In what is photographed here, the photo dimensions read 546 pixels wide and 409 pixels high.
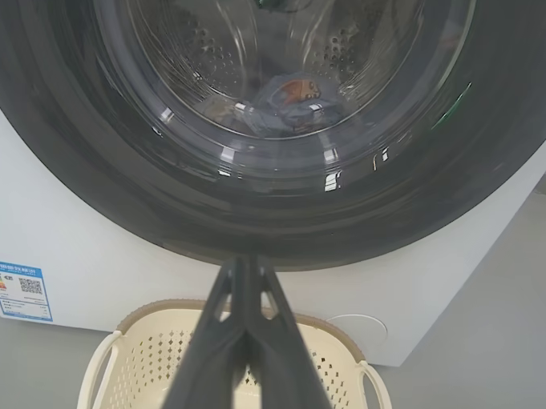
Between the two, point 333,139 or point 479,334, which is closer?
point 333,139

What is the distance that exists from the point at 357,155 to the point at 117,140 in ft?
0.753

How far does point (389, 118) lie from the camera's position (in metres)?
0.380

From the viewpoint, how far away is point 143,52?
351mm

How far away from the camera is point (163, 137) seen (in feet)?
1.215

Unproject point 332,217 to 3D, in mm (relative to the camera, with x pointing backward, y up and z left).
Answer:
(-395, -14, -61)

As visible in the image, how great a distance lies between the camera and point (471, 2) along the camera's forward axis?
31.2cm

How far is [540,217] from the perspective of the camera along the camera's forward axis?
1.186m

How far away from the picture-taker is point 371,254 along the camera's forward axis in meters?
0.406

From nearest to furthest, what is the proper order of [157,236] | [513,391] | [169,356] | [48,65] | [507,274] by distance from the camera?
1. [48,65]
2. [157,236]
3. [169,356]
4. [513,391]
5. [507,274]

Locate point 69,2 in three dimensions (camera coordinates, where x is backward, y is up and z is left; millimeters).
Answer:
(-301, 158, 158)

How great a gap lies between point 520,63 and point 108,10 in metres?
0.337

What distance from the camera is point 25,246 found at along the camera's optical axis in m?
0.441

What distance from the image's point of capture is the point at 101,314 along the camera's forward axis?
50.9 centimetres

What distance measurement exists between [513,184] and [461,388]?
1.289 ft

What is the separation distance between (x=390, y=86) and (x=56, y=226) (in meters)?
0.380

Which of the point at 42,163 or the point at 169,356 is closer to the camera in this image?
the point at 42,163

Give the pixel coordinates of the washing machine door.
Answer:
(291,60)
